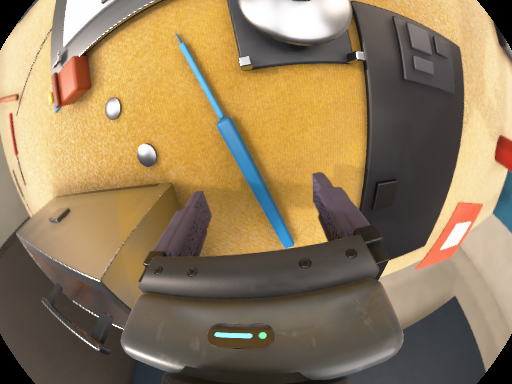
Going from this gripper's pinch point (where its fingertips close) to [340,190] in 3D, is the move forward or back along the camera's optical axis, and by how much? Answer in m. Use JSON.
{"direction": "back", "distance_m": 0.044}

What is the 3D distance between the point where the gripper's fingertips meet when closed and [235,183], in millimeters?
48

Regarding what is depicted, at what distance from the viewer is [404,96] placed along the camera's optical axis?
12.5 centimetres

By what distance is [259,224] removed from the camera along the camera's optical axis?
0.22m

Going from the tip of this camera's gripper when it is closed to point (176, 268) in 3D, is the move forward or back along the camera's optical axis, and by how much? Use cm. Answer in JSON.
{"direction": "back", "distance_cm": 8.9}

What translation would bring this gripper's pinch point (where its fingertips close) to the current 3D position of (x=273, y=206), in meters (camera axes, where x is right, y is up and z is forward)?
(0.017, -0.013, 0.039)

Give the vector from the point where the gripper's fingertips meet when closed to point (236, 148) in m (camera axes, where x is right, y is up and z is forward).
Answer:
(-0.021, 0.044, 0.007)

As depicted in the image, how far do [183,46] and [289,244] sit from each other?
0.838 ft

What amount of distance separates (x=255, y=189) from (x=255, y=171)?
0.065 feet

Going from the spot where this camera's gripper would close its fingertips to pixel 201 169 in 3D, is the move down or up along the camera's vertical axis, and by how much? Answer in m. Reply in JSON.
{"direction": "up", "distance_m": 0.028}

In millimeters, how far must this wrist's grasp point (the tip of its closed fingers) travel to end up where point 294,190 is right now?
59

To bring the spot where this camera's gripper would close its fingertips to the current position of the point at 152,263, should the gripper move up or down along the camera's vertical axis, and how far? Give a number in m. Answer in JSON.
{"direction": "down", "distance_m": 0.030}

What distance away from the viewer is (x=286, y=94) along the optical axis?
0.14 m

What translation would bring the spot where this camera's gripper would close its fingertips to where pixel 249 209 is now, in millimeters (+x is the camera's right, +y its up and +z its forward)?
(-10, -17, 56)

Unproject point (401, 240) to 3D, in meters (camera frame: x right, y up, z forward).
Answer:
(0.262, -0.087, 0.233)

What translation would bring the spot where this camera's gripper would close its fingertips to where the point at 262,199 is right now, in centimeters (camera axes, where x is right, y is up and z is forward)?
(0.5, -0.5, 3.4)

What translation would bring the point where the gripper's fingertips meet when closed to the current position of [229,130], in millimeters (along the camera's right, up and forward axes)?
(-26, 59, -1)

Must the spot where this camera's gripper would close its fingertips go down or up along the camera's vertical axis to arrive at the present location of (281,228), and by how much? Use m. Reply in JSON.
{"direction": "down", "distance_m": 0.041}

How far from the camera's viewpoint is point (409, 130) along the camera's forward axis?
5.65 inches
